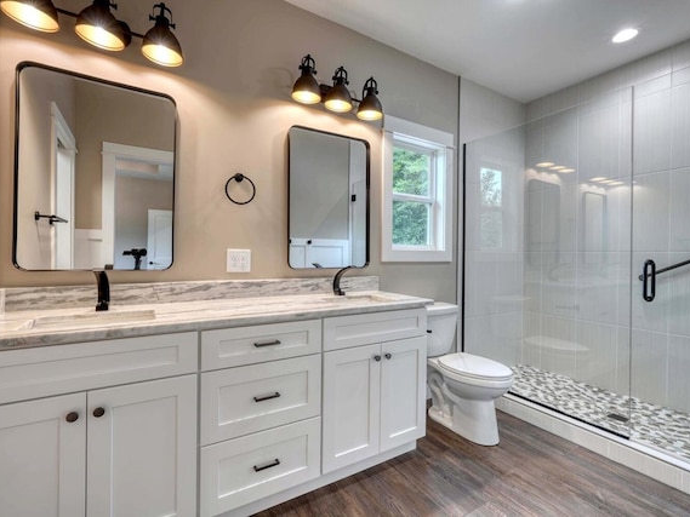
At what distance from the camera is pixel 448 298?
278cm

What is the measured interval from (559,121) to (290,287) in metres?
2.78

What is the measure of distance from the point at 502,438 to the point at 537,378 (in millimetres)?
1007

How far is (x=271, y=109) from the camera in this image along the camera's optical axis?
6.52ft

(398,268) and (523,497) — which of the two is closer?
(523,497)

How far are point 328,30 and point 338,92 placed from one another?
50 cm

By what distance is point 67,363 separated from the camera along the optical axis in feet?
3.59

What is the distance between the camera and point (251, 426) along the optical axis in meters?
1.41

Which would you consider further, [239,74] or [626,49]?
[626,49]

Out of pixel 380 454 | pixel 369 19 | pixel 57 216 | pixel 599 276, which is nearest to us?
pixel 57 216

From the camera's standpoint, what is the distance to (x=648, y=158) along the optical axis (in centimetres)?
245

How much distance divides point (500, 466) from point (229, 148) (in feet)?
7.62

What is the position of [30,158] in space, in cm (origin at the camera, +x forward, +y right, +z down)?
(145, -137, -44)

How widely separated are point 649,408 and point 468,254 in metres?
1.64

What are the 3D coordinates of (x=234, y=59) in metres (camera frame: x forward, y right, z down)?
(1.88, -0.62, -1.12)

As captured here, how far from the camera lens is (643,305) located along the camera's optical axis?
246 centimetres

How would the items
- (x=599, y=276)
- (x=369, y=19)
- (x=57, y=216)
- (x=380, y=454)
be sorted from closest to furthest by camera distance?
(x=57, y=216)
(x=380, y=454)
(x=369, y=19)
(x=599, y=276)

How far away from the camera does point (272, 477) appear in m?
1.47

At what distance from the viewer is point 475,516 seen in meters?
1.47

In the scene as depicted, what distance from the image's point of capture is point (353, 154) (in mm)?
2287

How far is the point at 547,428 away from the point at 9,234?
3.14 meters

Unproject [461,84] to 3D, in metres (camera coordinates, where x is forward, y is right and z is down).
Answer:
(2.84, 1.00, -1.50)
